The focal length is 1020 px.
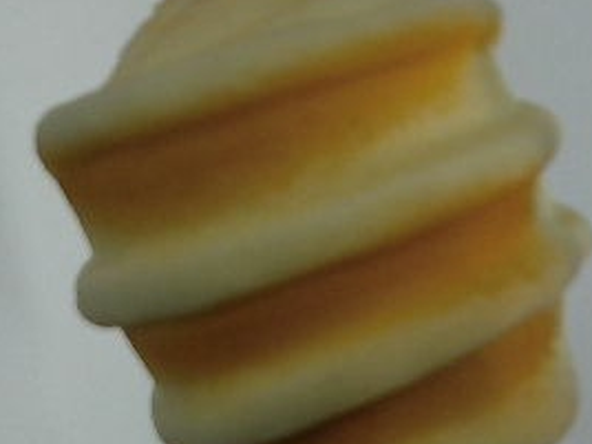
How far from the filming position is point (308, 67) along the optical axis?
0.109 meters

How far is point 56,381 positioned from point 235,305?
0.203 m

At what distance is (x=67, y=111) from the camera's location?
4.52 inches

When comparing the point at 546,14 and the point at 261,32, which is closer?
the point at 261,32

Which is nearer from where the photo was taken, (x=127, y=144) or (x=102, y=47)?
(x=127, y=144)

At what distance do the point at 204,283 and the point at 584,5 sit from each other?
195mm

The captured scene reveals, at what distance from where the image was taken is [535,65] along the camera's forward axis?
0.913ft

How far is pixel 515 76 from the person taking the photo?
0.916ft

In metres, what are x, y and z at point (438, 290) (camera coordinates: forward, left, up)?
(0.114, -0.016, -0.008)

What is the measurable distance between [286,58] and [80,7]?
16.8cm

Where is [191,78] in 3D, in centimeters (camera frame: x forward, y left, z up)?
(10.9, 1.1, 1.5)

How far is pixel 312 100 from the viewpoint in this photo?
0.359 ft

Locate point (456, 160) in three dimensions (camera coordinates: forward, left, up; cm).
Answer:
(11.2, -1.8, 0.7)

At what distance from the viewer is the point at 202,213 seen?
0.112m

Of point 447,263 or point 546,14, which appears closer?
point 447,263

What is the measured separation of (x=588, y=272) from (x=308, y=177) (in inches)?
8.38

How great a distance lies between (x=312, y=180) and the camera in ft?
0.362

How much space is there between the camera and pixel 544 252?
0.383 feet

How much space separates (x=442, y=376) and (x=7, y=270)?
19.8 cm

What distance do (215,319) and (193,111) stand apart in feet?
0.077

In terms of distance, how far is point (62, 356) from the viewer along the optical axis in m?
0.301
